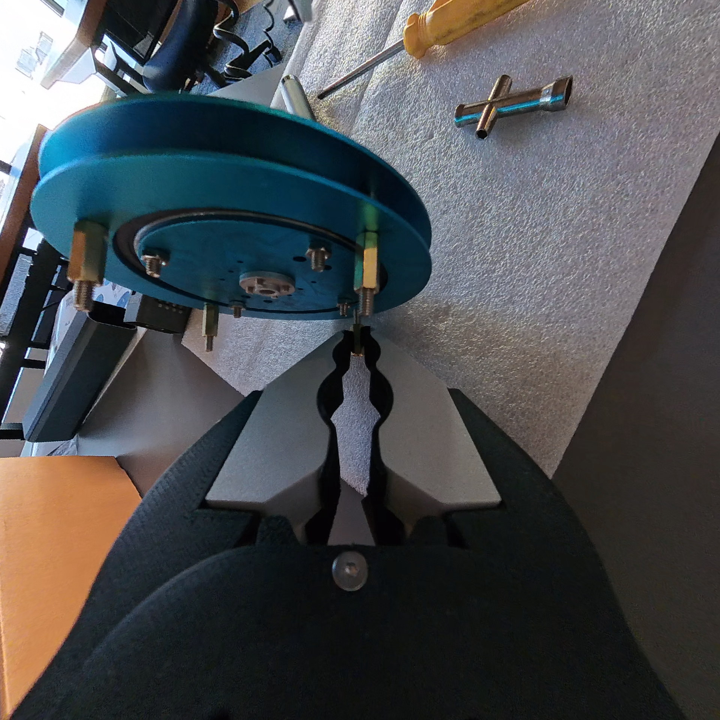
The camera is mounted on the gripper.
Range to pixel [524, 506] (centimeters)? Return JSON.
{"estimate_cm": 6.3}
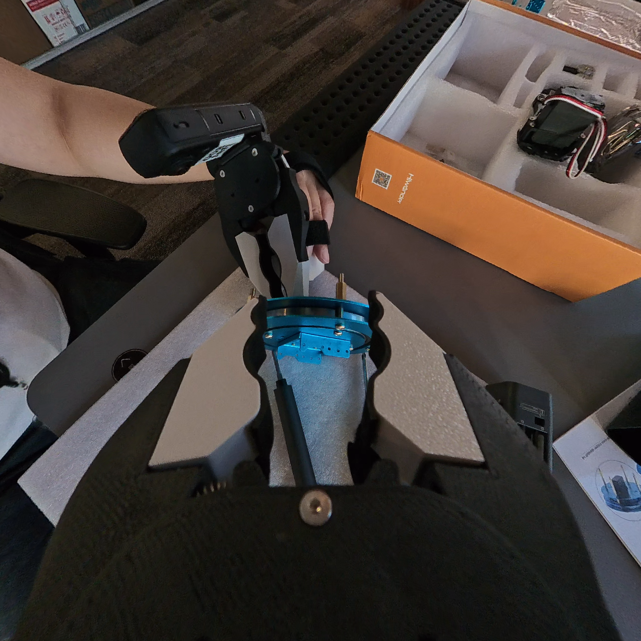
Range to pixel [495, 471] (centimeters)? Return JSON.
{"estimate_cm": 5.9}
